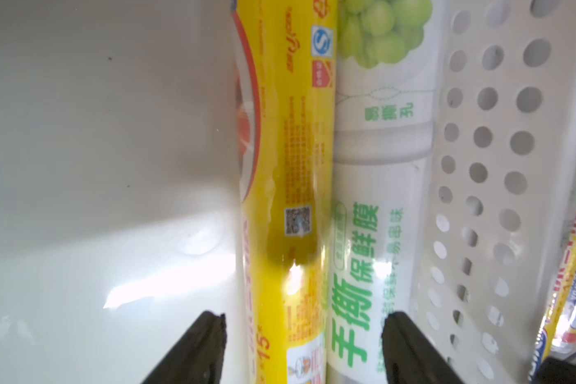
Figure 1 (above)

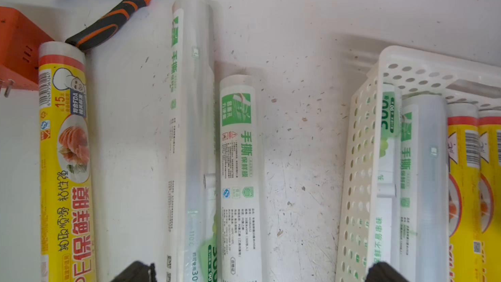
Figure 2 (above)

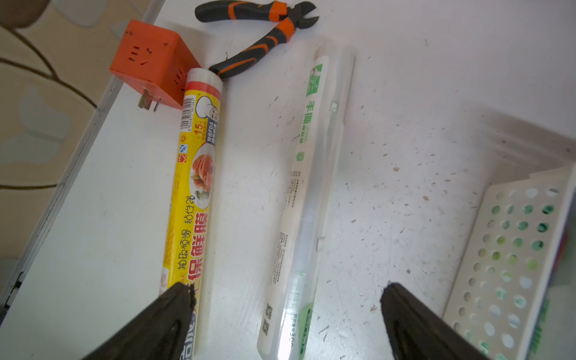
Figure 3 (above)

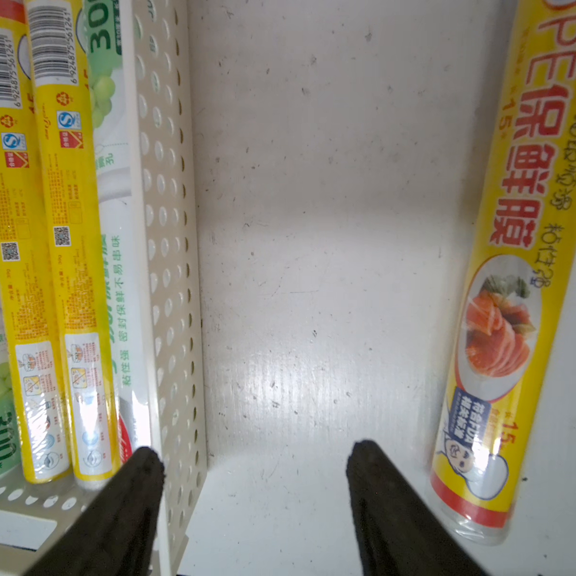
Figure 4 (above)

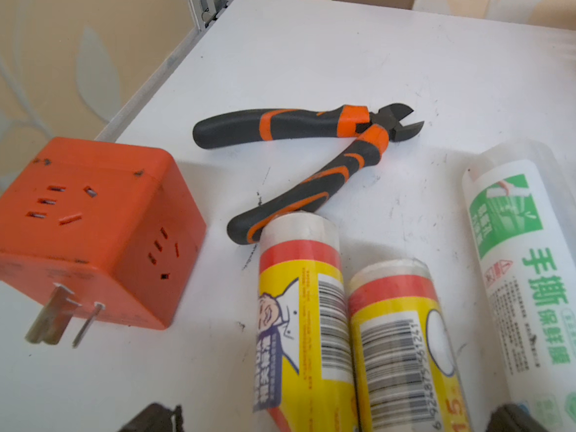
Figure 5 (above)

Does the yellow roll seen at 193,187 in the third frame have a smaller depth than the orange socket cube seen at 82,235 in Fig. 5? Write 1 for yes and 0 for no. 0
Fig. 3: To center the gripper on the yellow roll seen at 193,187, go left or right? left
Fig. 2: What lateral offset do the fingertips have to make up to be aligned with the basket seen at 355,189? 3.9 inches to the right
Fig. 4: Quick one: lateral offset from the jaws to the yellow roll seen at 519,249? 4.8 inches to the right
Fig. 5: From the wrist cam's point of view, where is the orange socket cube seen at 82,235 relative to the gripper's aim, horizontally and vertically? 3.7 inches to the left; 1.3 inches up
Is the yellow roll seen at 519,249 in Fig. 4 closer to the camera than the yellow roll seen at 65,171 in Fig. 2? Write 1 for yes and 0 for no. 1
